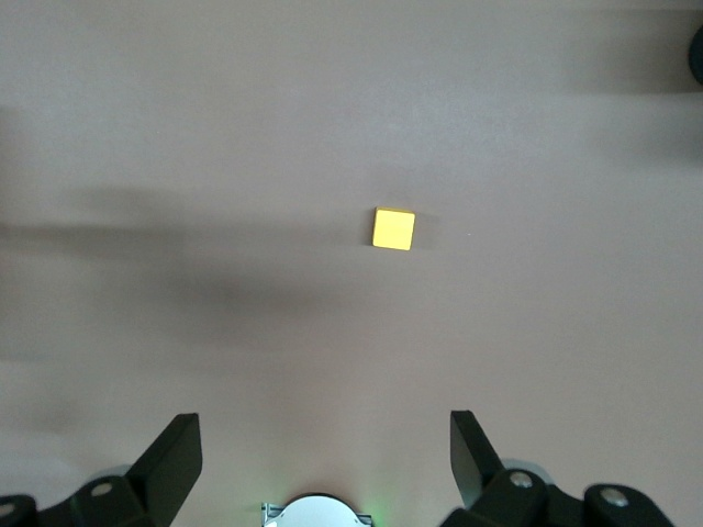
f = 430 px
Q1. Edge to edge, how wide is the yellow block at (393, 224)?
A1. approximately 1.9 inches

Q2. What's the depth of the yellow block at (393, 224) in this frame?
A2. approximately 22.0 inches

